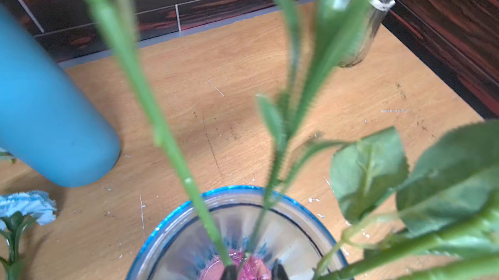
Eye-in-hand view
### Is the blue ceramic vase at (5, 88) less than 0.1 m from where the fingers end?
Nope

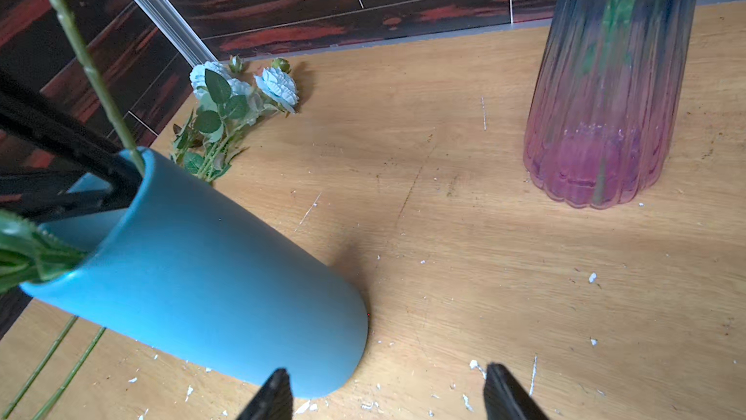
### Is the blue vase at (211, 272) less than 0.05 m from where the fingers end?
Nope

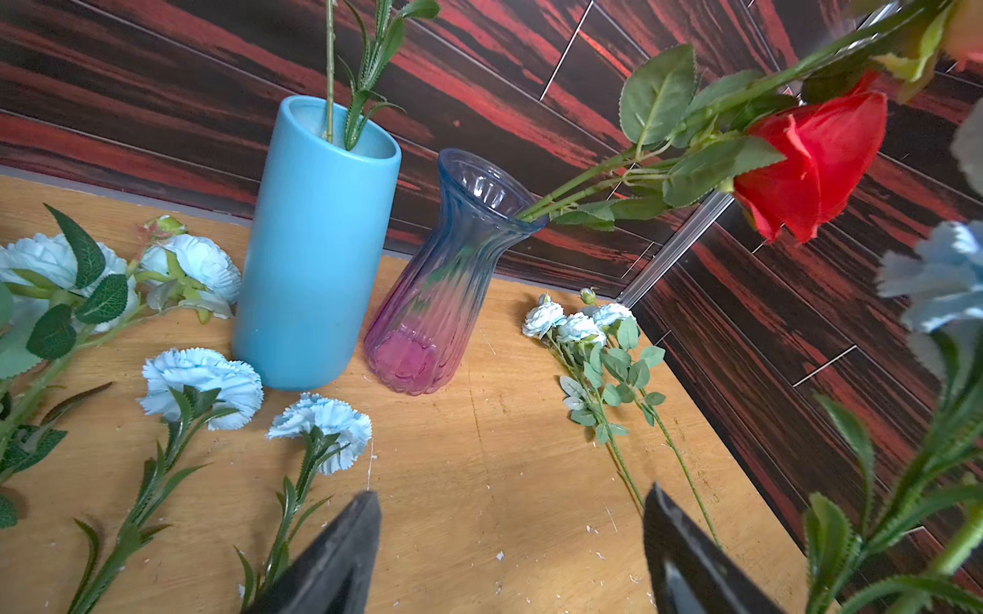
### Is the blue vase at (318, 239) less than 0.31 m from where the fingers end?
Yep

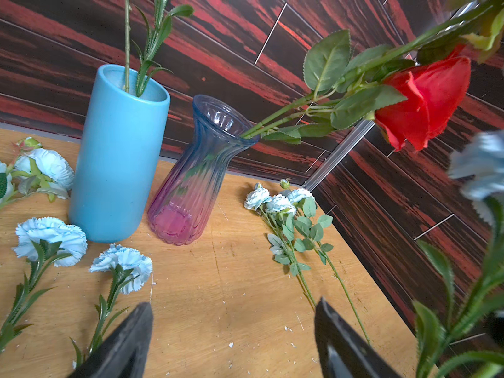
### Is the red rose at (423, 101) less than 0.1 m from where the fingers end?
Nope

